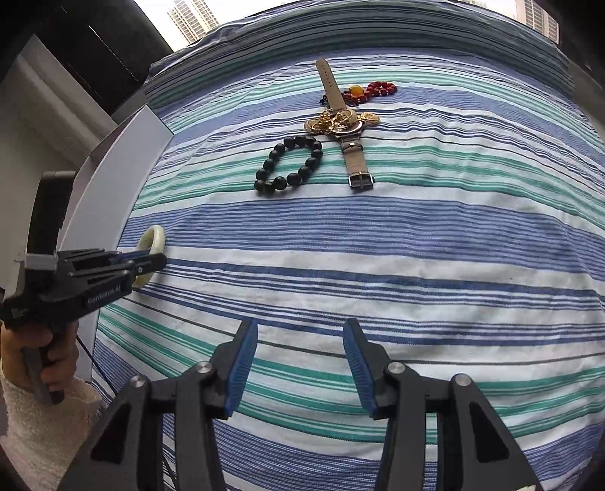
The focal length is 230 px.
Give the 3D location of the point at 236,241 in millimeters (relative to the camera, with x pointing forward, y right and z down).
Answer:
(204, -57, -18)

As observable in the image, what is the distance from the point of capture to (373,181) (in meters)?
0.18

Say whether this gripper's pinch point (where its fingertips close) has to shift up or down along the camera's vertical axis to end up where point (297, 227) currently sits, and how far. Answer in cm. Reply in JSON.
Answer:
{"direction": "up", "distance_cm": 6.4}

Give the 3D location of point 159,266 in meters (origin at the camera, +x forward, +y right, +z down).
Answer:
(0.207, -0.144, 0.006)

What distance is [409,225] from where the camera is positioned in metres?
0.16

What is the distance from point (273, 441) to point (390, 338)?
0.11m

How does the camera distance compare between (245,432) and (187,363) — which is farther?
(187,363)

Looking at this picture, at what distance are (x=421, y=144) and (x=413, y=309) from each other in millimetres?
156

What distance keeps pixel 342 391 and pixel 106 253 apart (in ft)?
0.84

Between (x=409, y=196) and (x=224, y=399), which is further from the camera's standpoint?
(x=409, y=196)

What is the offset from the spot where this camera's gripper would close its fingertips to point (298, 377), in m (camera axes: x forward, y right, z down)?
(0.015, -0.002, 0.043)

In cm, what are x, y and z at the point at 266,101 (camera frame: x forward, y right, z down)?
(29.5, -5.2, -24.8)

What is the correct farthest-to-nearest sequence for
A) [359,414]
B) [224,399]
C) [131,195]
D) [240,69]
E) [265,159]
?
[240,69]
[131,195]
[265,159]
[359,414]
[224,399]

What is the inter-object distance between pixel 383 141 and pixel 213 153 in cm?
21.9

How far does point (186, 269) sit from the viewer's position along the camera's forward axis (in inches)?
8.38

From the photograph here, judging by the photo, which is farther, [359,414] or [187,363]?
[187,363]

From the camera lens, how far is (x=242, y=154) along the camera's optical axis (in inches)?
9.93

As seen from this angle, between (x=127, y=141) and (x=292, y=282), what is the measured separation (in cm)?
36.8

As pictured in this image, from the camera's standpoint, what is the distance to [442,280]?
0.450 feet

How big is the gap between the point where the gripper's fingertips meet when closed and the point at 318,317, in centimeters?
2.9

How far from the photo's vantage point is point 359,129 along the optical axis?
203mm

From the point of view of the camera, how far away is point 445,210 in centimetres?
15.3

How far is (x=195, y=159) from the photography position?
0.28m

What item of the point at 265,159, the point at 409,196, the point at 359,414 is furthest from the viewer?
the point at 265,159

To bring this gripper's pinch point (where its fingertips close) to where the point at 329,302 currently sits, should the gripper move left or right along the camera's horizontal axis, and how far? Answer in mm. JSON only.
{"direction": "right", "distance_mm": 19}

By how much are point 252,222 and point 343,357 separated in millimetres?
138

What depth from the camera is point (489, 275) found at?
125 millimetres
